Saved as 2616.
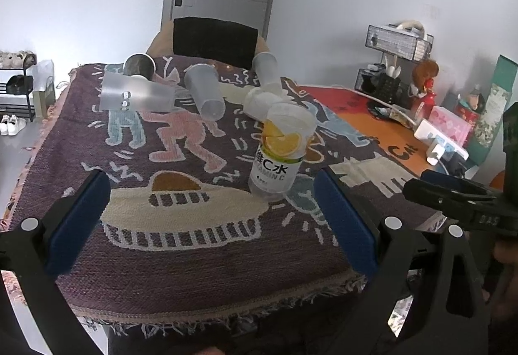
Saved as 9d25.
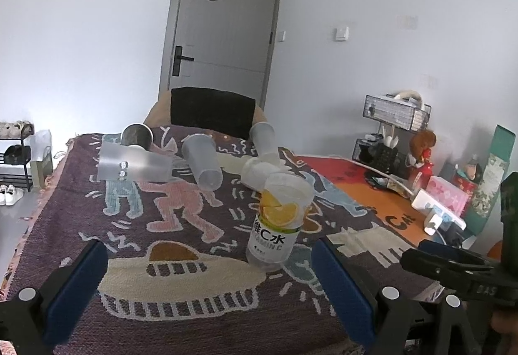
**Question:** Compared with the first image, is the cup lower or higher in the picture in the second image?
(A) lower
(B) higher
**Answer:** A

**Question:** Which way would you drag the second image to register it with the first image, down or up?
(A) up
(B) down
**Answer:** A

